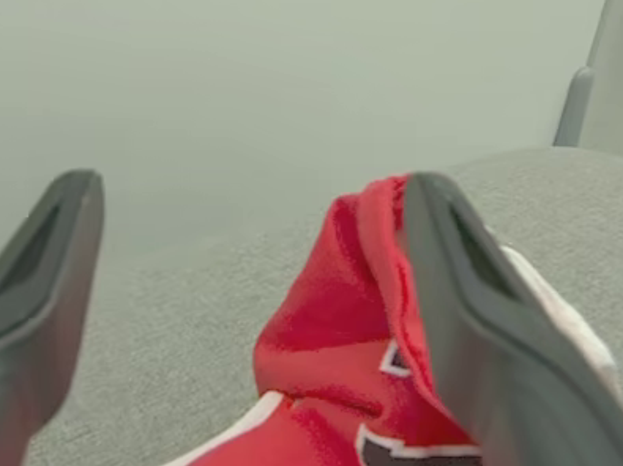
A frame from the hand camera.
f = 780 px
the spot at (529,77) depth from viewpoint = 100.5 cm
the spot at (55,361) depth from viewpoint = 8.3 cm
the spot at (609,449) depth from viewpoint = 7.2 cm
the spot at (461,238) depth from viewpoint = 9.6 cm
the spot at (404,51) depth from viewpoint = 82.9 cm
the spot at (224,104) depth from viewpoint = 71.0 cm
